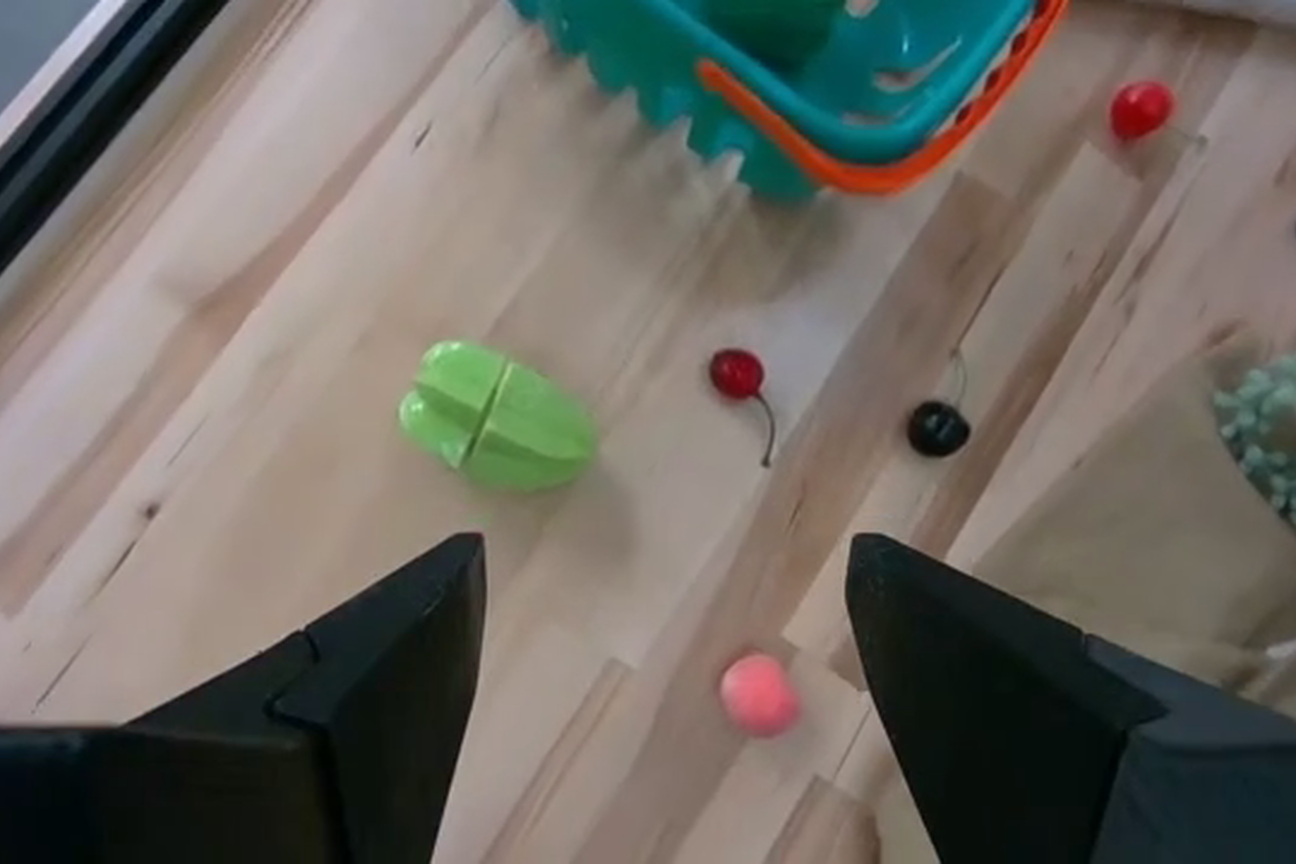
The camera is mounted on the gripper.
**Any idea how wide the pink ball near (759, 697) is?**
~1.1 inches

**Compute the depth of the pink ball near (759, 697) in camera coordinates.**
~12.3 inches

